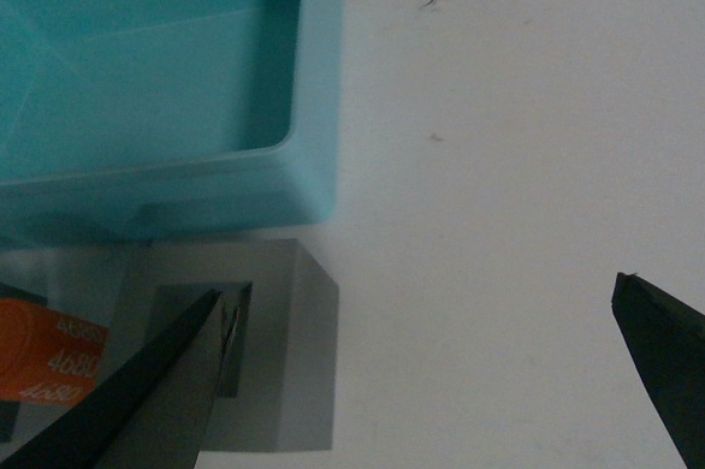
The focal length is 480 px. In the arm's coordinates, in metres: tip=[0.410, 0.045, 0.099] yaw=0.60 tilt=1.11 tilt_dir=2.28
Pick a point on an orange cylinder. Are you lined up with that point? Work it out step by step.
Orange cylinder: at (23, 354)
Spot straight below the gripper: (445, 414)
Error right in the image ≈ -0.192 m
Error up in the image ≈ 0.016 m
Image right, in the arm's axes = (cos(yaw), sin(yaw)) = (cos(0.60), sin(0.60)) = (0.825, 0.565)
Image up, in the arm's axes = (-sin(yaw), cos(yaw)) = (-0.565, 0.825)
Move = error right × image right + error up × image up = -0.192 × (0.825, 0.565) + 0.016 × (-0.565, 0.825) = (-0.167, -0.095) m
Target = tip + move = (0.410, 0.045) + (-0.167, -0.095) = (0.243, -0.050) m
Length of the move = √((-0.167)² + (-0.095)²) = 0.192 m
Lined up (within 0.02 m)? 0.192 ≥ 0.02, so no
